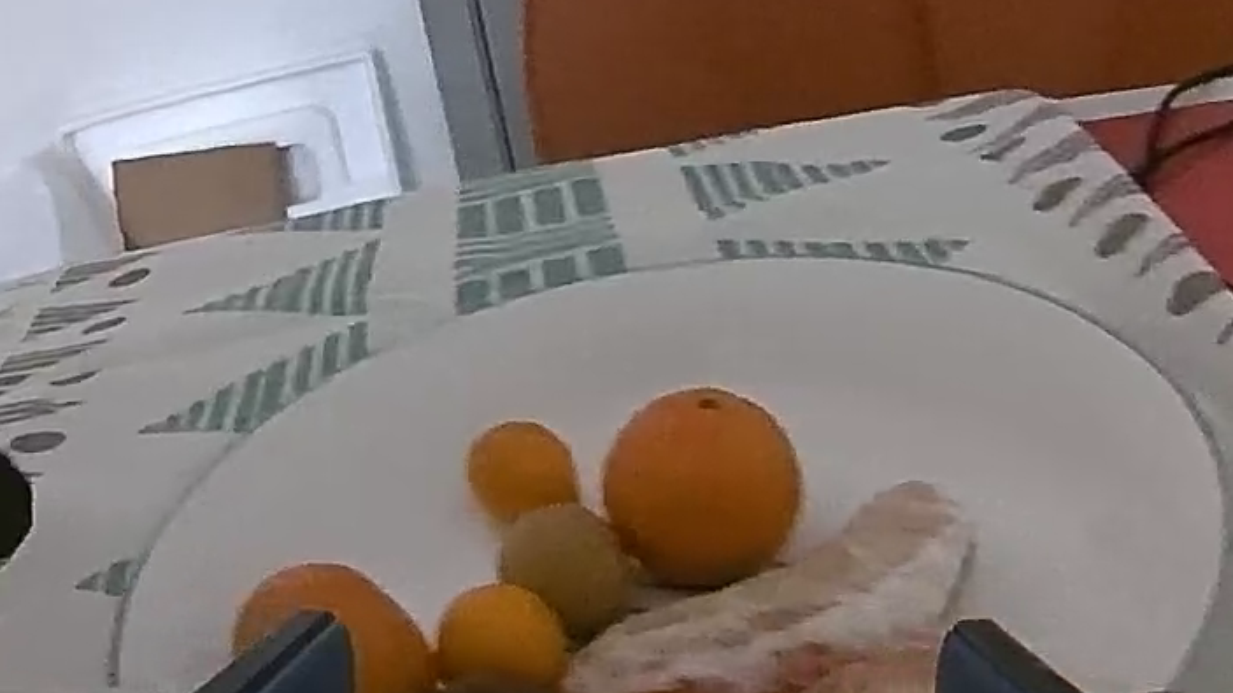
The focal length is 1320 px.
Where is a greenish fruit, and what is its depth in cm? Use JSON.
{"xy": [565, 560], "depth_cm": 24.9}
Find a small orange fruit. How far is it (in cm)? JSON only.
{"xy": [518, 467], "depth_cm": 28.9}
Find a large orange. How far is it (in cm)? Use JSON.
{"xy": [700, 486], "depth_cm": 25.3}
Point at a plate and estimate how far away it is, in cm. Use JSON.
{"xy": [1111, 427], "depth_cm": 24.3}
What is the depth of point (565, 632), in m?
0.245
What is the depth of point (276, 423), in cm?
29.2
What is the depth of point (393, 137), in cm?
173.1
